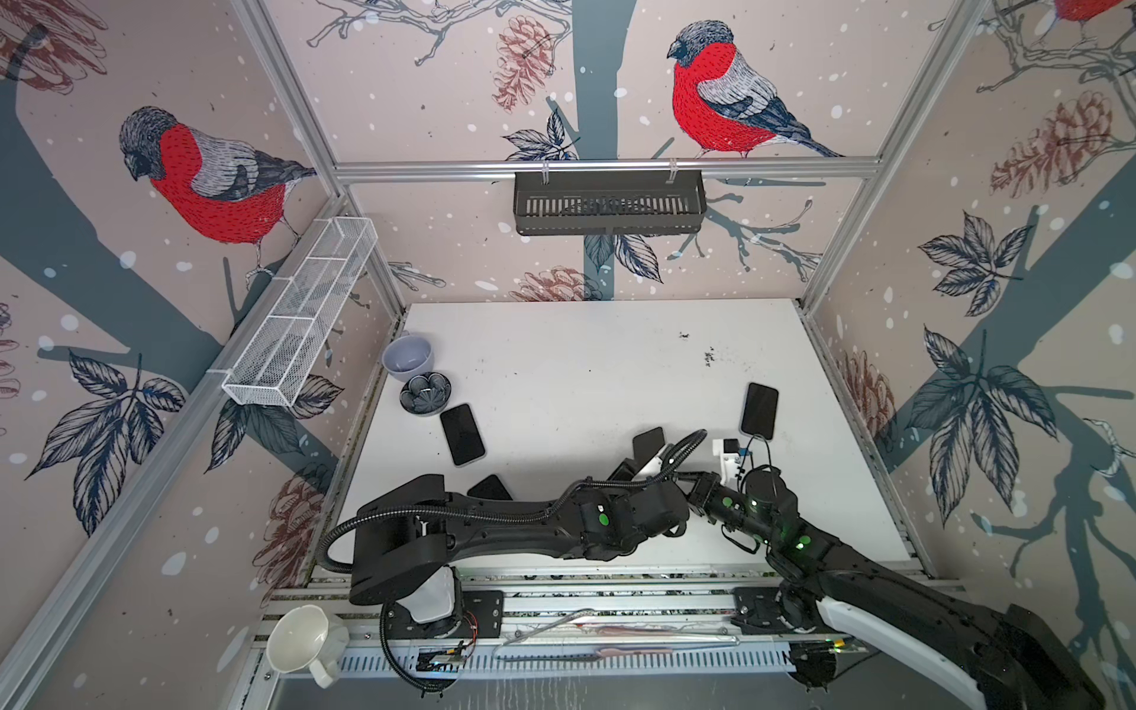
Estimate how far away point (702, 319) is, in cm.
122.8
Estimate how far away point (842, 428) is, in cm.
99.6
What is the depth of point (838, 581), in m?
0.573
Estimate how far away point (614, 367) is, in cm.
110.4
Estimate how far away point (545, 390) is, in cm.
106.1
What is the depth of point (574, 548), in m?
0.528
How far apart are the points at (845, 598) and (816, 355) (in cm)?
69.1
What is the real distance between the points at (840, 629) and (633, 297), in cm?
89.0
